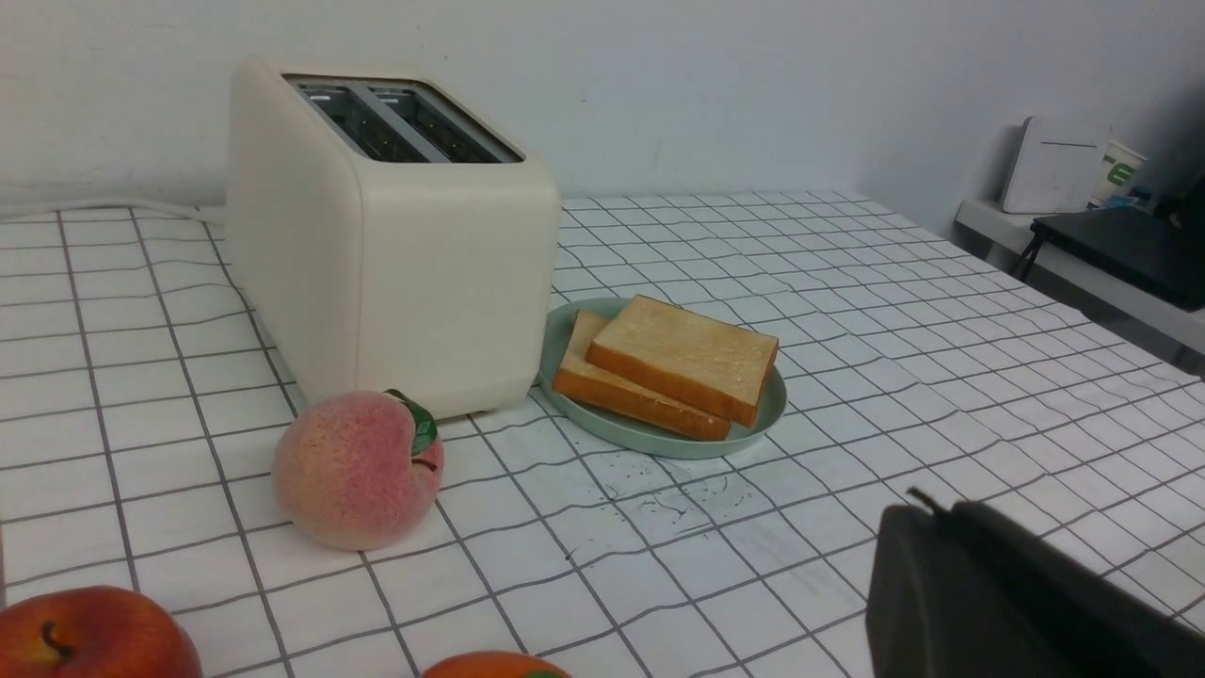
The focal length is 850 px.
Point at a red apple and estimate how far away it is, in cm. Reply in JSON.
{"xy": [90, 637], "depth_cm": 26.5}
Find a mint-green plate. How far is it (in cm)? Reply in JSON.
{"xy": [650, 435], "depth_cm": 55.4}
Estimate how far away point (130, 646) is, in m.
0.27
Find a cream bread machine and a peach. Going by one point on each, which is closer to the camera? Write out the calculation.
Cream bread machine: at (395, 254), depth ≈ 42.2 cm
Peach: at (359, 470), depth ≈ 38.3 cm
Compare the depths: 38.3 < 42.2
Closer: peach
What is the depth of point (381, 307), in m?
0.43
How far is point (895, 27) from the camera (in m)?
0.98
